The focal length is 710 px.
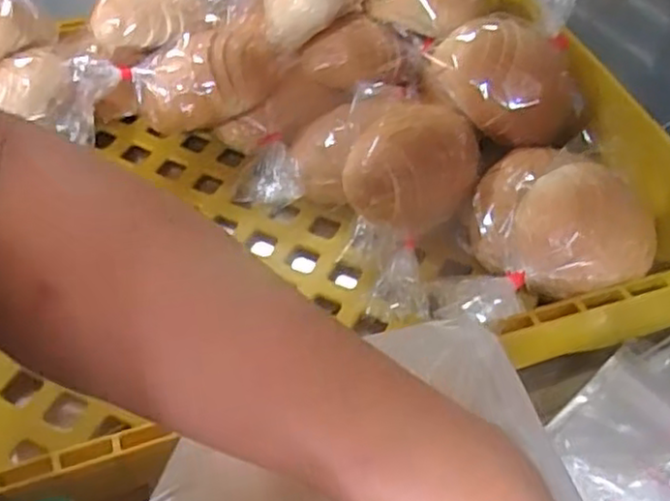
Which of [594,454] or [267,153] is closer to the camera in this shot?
[594,454]

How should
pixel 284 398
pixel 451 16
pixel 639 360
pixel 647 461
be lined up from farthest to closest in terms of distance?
pixel 451 16 > pixel 639 360 > pixel 647 461 > pixel 284 398

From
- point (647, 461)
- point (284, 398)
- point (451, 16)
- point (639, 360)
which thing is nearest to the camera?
point (284, 398)

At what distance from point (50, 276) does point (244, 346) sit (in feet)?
0.210

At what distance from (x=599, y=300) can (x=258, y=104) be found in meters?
0.328

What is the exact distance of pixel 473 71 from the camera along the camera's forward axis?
1.867 ft

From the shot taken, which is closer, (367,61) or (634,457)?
(634,457)

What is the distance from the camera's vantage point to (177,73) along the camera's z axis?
59.3 cm

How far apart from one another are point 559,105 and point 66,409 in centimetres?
44.0

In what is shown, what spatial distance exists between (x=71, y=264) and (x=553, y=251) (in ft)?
1.108

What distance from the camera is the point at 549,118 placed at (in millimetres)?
577

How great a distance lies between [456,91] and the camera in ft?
1.899

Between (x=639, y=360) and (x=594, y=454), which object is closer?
(x=594, y=454)

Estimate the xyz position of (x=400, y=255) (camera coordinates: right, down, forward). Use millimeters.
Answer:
(51, 4, 555)

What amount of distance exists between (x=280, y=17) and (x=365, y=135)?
0.430ft

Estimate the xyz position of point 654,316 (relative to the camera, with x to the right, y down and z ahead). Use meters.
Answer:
(0.233, 0.048, 0.517)

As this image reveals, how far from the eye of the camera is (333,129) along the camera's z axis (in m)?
0.608

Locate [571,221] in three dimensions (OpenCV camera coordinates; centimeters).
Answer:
(15.5, -1.9, 46.4)

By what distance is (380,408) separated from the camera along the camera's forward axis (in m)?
0.223

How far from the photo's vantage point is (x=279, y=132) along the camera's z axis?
2.103ft

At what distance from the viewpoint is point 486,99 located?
0.576m

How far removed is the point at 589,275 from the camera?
484mm

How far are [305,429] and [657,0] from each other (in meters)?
1.048
